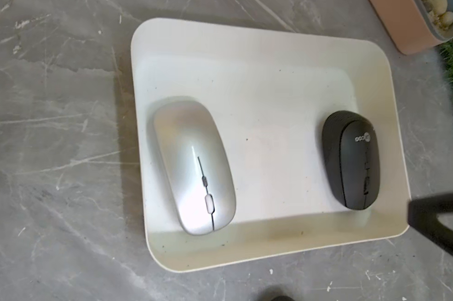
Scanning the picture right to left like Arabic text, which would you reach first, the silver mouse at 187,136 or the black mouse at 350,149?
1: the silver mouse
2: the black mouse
2
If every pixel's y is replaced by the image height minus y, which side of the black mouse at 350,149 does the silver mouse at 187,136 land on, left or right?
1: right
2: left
2
